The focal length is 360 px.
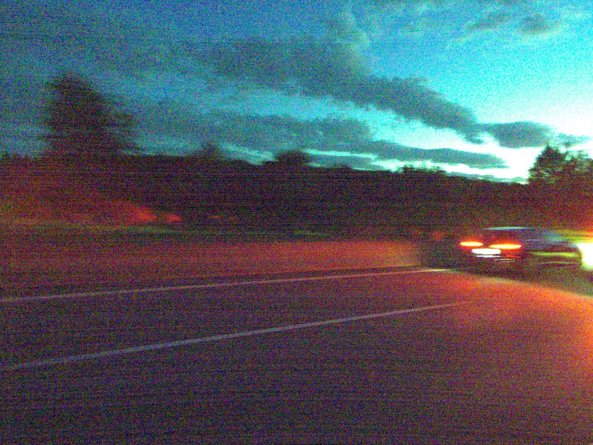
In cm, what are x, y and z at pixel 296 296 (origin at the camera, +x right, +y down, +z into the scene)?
(1, 140, 713)

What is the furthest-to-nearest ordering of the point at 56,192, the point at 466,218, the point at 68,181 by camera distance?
the point at 466,218 > the point at 56,192 > the point at 68,181

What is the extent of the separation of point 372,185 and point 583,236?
4871cm

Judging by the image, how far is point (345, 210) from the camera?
152ft

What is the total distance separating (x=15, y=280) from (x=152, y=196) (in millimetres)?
41287

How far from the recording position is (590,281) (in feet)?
18.8

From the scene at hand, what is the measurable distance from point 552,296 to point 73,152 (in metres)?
51.6

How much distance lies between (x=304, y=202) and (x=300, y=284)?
37.9m

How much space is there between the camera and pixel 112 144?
47399 mm

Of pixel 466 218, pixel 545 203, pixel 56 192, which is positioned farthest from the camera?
pixel 545 203

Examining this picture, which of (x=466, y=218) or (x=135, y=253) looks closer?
(x=135, y=253)

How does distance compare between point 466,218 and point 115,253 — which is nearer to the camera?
point 115,253

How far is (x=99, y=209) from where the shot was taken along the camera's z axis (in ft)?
146

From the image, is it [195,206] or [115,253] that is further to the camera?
[195,206]

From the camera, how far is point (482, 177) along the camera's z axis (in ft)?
210

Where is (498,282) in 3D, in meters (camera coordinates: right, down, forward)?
(5.25, 1.50, 9.17)

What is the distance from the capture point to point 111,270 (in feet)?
27.9

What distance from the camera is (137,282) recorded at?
27.8 ft

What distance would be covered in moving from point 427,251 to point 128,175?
47.7 meters

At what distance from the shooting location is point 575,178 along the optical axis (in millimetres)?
68395

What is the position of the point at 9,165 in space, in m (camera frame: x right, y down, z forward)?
(-43.81, -8.37, 58.54)

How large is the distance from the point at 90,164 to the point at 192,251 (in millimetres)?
45231

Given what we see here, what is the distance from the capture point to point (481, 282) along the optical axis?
30.0 ft
